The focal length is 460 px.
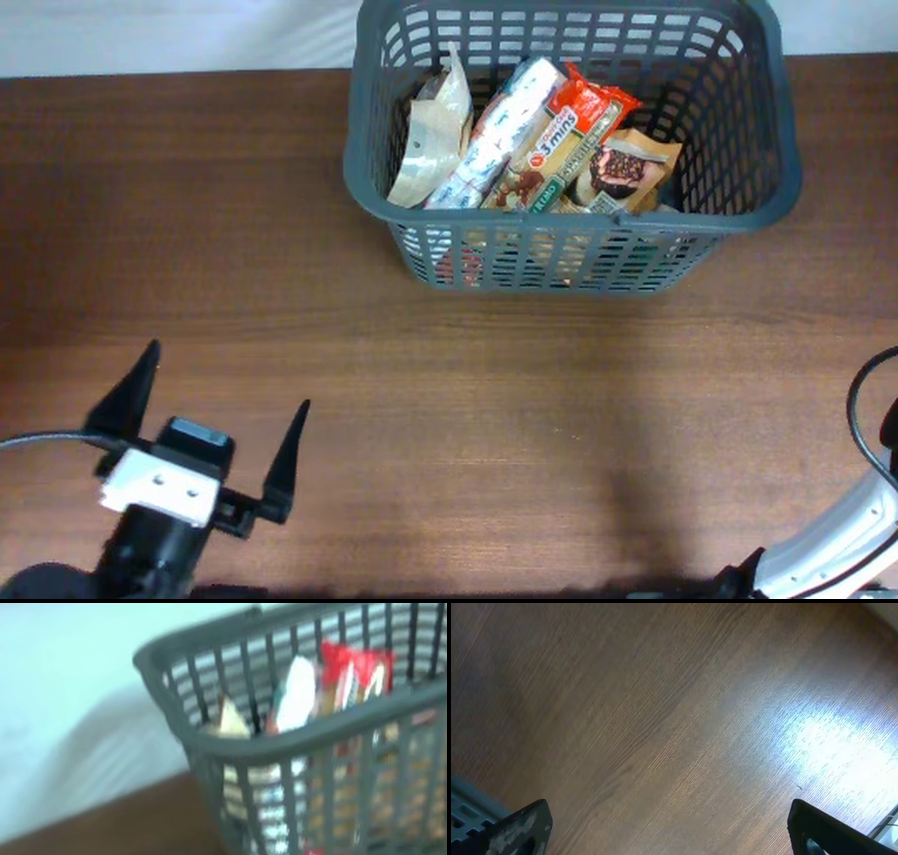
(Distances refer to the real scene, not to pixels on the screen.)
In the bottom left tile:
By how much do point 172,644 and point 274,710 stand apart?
14.8 cm

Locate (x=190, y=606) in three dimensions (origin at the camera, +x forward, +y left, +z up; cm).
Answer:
(68.6, 5.0, 18.2)

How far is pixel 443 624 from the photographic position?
0.627 m

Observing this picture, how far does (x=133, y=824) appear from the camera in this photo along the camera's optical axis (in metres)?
0.693

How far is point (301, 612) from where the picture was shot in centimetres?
59.9

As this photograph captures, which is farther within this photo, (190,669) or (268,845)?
(190,669)

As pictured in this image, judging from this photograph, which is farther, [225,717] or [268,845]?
[225,717]

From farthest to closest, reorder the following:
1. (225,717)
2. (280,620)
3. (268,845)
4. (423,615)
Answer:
(423,615)
(280,620)
(225,717)
(268,845)

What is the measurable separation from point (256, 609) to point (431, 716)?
0.268 metres

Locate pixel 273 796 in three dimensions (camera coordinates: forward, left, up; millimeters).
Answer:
(386, -41, -57)

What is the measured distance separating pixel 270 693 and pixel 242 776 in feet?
0.925

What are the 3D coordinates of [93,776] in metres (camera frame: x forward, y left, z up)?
(0.732, 0.213, -0.078)

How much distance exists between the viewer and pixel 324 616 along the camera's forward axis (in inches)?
24.07

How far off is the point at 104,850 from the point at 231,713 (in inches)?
11.32

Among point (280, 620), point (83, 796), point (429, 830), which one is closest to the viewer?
point (429, 830)

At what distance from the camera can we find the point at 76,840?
0.685 metres

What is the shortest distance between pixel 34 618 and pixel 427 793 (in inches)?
20.49

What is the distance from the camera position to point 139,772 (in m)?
0.766

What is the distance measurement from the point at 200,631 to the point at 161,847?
1.000 ft

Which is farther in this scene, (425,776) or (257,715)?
(257,715)

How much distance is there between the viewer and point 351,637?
64.2 centimetres

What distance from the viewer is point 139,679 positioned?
69.9cm

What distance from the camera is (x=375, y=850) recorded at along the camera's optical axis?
46.6 centimetres
